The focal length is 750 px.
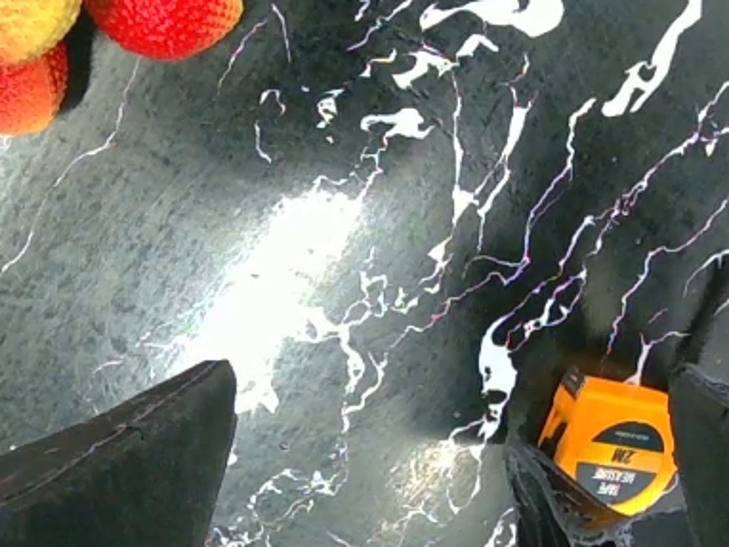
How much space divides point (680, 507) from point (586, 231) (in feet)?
0.509

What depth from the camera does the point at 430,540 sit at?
1.020ft

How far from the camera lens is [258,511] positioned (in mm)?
289

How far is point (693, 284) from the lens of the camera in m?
0.292

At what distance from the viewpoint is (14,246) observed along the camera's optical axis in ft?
0.786

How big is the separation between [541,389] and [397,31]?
150mm

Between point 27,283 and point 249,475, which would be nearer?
point 27,283

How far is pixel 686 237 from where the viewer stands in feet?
0.931

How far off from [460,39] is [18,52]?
0.133 meters

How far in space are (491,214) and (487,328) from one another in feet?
0.149

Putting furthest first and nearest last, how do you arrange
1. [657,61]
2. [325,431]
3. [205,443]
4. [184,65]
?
[325,431] > [657,61] > [184,65] > [205,443]

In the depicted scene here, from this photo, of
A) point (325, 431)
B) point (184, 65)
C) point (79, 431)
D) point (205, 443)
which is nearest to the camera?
point (79, 431)

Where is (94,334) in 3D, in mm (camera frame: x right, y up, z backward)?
(-87, -20, -254)

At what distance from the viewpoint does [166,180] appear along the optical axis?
0.790 ft

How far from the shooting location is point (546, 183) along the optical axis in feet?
0.869

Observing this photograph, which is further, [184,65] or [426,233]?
[426,233]

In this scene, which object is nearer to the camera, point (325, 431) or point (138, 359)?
point (138, 359)

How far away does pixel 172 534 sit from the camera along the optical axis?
0.121m

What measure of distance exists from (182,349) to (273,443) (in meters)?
0.050

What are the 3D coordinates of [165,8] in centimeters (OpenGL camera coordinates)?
(-4.8, 6.5, -19.0)

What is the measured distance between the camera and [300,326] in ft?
0.873

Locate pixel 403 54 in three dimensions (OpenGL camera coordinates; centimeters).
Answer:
(1.3, 7.0, -24.0)

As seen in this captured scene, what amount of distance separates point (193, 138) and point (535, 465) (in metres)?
0.164
